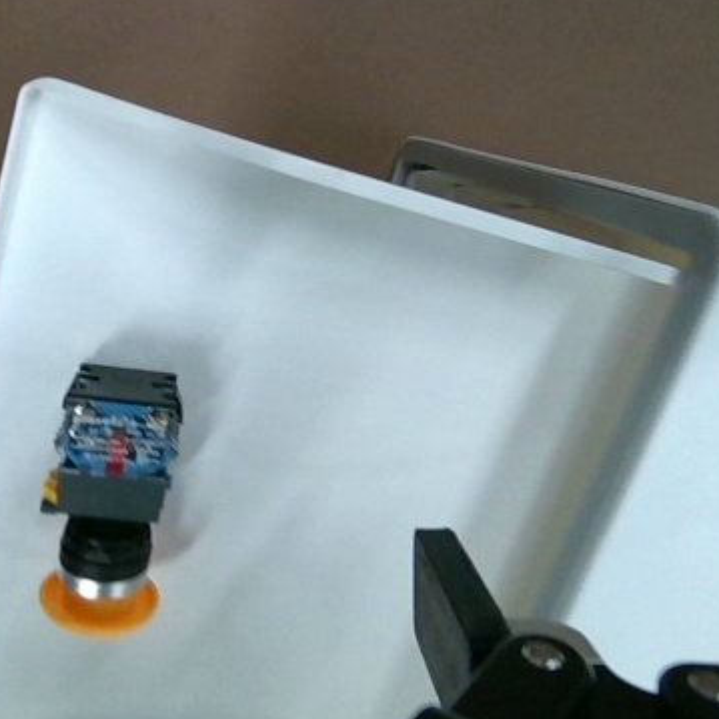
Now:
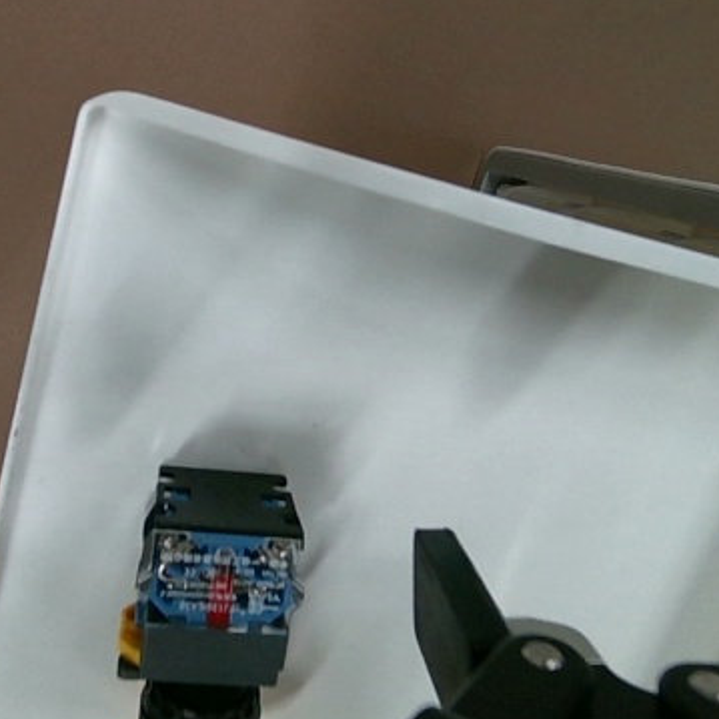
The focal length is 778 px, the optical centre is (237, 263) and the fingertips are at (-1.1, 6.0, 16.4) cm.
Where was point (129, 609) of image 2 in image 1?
[54, 468]
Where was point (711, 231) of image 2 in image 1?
[546, 204]
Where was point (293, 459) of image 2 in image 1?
[182, 360]
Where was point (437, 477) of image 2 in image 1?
[295, 377]
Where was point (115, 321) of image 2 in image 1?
[49, 254]
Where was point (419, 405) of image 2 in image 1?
[286, 325]
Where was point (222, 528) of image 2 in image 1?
[117, 399]
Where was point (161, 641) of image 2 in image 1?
[72, 485]
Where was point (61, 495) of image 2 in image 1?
[7, 387]
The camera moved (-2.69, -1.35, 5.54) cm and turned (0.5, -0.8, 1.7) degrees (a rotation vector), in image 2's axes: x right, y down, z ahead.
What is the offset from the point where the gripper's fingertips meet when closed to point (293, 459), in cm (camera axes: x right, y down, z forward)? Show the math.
Match in image 1: (182, 360)
Lens distortion: small
With the camera's turn undone = (182, 360) rotated by (-0.5, 0.8, -1.7) degrees = (196, 368)
Parallax in x = 196 − 293 = -97 px
Pixels from centre = 196 − 237 = -41 px
Depth = (focal length × move right − pixels from centre × move ahead) / parallax = (778 × (-2.69) − (-41) × 5.54) / (-97) = (-2092.82 − (-227.14)) / (-97) = -1865.68 / (-97) = 19.2 cm
Right of the camera = (x − centre x) × depth / focal length = (293 − 237) × 19.2 / 778 = 1.4 cm
Down from the camera = (y − centre y) × depth / focal length = (459 − 263) × 19.2 / 778 = 4.8 cm
From the fingertips = (right, down, depth) − fingertips = (1.4, 4.8, 19.2) − (-1.1, 6.0, 16.4) = (2.5, -1.2, 2.8) cm
Would closing now pinch that exact spot? no
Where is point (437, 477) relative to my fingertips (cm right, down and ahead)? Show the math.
Match in image 1: (295, 377)
Lens distortion: small
With the camera's turn undone = (295, 377) rotated by (-0.5, 0.8, -1.7) degrees = (309, 382)
Parallax in x = 309 − 437 = -128 px
Pixels from centre = 309 − 237 = 72 px
Depth = (focal length × move right − pixels from centre × move ahead) / parallax = (778 × (-2.69) − 72 × 5.54) / (-128) = (-2092.82 − 398.88) / (-128) = -2491.7 / (-128) = 19.5 cm
Right of the camera = (x − centre x) × depth / focal length = (437 − 237) × 19.5 / 778 = 5.0 cm
Down from the camera = (y − centre y) × depth / focal length = (477 − 263) × 19.5 / 778 = 5.4 cm
From the fingertips = (right, down, depth) − fingertips = (5.0, 5.4, 19.5) − (-1.1, 6.0, 16.4) = (6.1, -0.6, 3.1) cm
Would closing now pinch that exact spot? no
